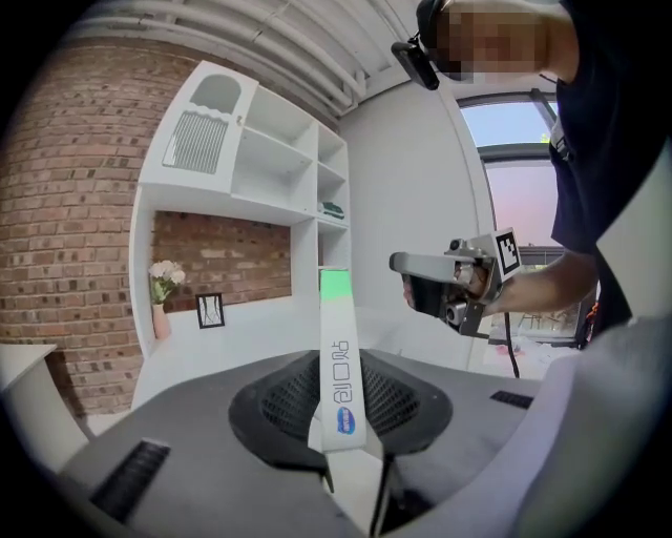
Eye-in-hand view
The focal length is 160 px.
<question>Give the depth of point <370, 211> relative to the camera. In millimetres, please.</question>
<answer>1227</answer>
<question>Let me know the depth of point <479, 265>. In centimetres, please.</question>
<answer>16.1</answer>
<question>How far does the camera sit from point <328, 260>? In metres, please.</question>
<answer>1.134</answer>
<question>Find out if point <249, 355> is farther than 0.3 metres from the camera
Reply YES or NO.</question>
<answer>YES</answer>
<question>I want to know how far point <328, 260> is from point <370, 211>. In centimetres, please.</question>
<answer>52.6</answer>
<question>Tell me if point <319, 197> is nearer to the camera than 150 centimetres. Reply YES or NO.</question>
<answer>YES</answer>
